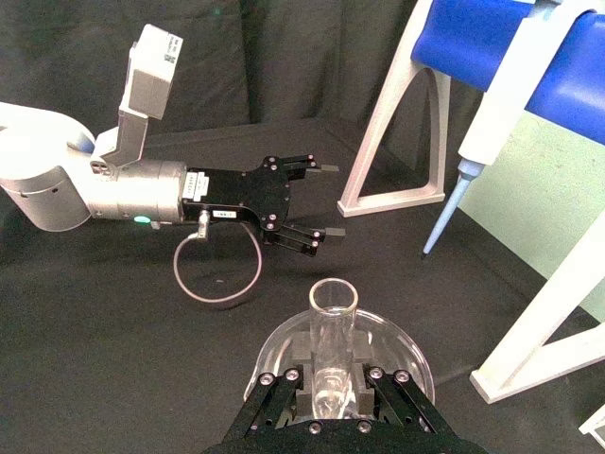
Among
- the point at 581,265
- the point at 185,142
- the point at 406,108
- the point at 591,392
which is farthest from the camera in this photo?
the point at 406,108

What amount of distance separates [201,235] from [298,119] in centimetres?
52.4

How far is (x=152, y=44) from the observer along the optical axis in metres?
0.223

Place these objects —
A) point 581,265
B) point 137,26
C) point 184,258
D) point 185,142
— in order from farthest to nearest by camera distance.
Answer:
point 185,142, point 137,26, point 184,258, point 581,265

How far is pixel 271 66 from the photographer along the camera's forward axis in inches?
27.75

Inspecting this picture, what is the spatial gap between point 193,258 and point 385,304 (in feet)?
0.735

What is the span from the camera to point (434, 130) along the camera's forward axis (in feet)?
1.628

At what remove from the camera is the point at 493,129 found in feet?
0.926

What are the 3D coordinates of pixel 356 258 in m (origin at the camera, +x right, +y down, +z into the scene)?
(0.067, 0.038, 0.453)

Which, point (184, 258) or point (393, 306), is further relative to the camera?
point (184, 258)

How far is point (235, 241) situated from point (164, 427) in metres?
0.224

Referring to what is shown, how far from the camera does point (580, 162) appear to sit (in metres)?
0.647

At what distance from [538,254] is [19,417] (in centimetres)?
87.2

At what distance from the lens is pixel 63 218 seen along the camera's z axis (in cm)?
32.9

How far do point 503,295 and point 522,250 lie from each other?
0.473 meters

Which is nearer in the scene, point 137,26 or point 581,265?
point 581,265

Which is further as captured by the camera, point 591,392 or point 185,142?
point 185,142

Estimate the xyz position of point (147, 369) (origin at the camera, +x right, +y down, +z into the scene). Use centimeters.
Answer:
(-13.5, 12.5, 32.5)

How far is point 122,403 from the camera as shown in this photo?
30.2 cm

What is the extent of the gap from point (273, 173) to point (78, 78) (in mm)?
463

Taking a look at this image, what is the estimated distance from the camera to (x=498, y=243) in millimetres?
483

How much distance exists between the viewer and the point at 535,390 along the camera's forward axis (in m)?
0.324

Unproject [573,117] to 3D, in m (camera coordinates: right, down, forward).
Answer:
(0.189, -0.076, 0.256)
